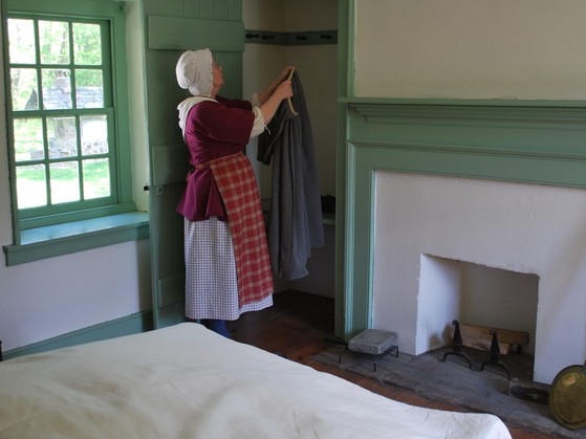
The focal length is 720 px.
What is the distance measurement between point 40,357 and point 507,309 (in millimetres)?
2477

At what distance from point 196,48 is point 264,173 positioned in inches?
45.9

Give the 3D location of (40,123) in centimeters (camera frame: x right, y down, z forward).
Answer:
(-129, -49, 373)

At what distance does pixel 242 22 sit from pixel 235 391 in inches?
111

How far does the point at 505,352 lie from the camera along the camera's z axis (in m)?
3.63

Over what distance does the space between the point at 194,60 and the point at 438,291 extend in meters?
1.70

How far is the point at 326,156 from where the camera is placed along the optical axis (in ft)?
15.4

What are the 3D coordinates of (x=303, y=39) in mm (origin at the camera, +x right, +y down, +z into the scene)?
(68, -1163, 4618)

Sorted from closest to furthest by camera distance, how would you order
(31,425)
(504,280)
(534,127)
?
1. (31,425)
2. (534,127)
3. (504,280)

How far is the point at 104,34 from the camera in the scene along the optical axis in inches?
155

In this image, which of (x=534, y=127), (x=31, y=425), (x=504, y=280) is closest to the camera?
(x=31, y=425)

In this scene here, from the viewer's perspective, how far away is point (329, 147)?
15.3 feet

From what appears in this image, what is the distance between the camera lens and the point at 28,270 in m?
3.48

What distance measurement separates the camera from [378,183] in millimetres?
3687

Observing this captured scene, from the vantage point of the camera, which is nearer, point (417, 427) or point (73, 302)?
point (417, 427)

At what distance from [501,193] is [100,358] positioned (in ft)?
6.58

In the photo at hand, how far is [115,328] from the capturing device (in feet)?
12.7

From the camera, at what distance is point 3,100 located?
330 cm

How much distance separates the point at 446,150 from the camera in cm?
336

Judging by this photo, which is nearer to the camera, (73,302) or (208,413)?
(208,413)

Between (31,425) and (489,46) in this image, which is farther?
(489,46)

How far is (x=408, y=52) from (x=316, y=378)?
2.08 meters

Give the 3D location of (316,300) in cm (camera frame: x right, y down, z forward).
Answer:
(15, 53, 473)
